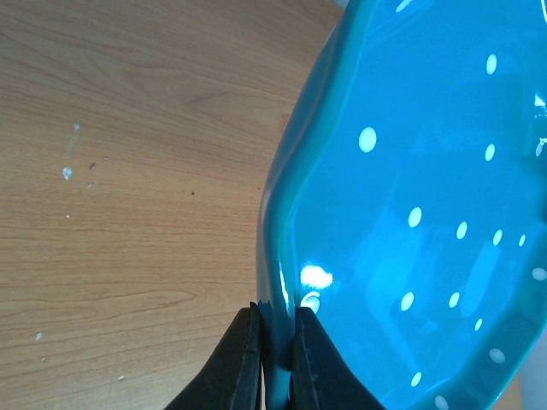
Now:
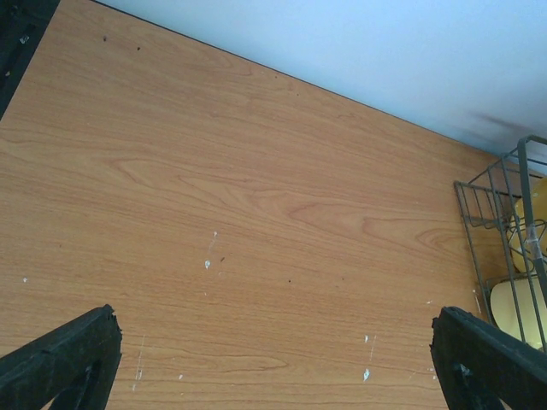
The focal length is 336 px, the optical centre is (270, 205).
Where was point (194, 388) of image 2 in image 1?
[63, 347]
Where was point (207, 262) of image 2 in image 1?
[66, 170]
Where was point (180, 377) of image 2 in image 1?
[38, 336]
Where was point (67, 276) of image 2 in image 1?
out of view
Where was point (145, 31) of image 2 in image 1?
out of view
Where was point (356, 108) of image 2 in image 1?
out of view
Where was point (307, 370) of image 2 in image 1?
[219, 298]
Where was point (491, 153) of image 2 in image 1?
hidden
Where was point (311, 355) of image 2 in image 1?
[223, 281]
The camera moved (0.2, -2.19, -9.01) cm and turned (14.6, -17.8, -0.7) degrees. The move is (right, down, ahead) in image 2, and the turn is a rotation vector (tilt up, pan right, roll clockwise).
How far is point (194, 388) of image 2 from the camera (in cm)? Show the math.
In image 1: (63, 347)
Lens distortion: small
Without the rotation = (63, 347) rotated by (-14.6, 17.8, 0.7) degrees = (167, 431)
Shift in y = 431 - 388 = 43 px
Pixels from centre = 431 - 205 = 226 px
Depth = (focal length * move down - pixels from centre * move ahead) / shift = (336 * (-2.19) - 226 * (-9.01)) / 43 = (-735.84 - (-2036.26)) / 43 = 1300.42 / 43 = 30.2 cm
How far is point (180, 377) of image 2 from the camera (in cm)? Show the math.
In image 1: (38, 336)
Lens distortion: small
Without the rotation = (38, 336) rotated by (-14.6, 17.8, 0.7) degrees = (148, 415)
Shift in y = 415 - 377 = 38 px
Pixels from centre = 415 - 205 = 210 px
Depth = (focal length * move down - pixels from centre * move ahead) / shift = (336 * (-2.19) - 210 * (-9.01)) / 38 = (-735.84 - (-1892.1)) / 38 = 1156.26 / 38 = 30.4 cm
